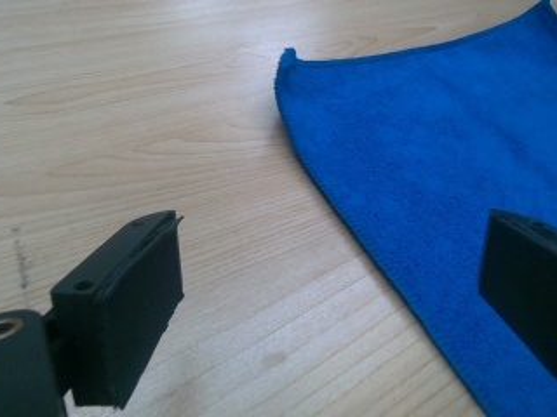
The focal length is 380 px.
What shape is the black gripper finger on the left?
Roughly a rectangular block
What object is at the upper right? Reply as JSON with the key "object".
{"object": "blue cloth"}
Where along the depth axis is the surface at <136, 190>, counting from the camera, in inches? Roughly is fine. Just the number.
7
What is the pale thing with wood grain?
It is a flat wooden or wood-look surface, like a tabletop.
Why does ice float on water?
Ice floats because it is less dense than liquid water.
